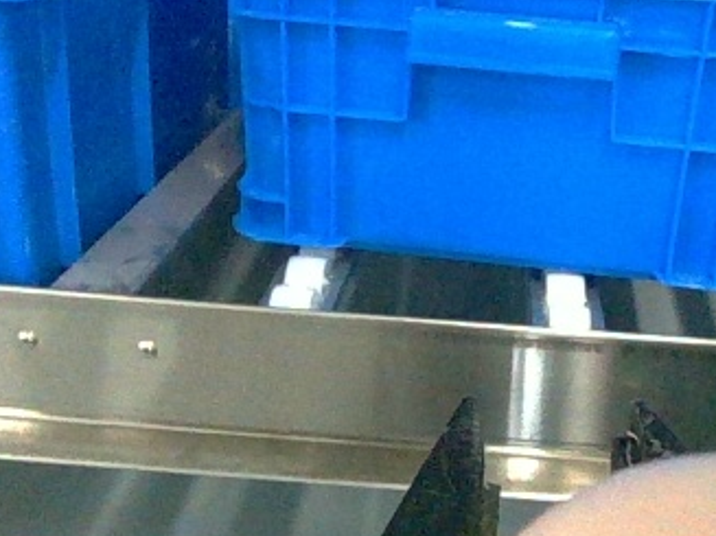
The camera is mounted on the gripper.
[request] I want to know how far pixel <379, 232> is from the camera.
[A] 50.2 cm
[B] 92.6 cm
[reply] A
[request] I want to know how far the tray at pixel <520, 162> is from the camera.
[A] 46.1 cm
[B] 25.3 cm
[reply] A
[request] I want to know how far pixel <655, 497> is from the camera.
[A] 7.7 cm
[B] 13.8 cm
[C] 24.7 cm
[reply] A
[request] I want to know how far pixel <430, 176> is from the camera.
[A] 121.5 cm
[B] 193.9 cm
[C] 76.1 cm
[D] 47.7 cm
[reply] D
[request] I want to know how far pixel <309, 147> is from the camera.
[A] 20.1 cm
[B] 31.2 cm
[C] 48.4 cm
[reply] C
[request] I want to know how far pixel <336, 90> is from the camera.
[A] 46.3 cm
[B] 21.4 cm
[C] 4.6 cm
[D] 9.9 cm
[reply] A
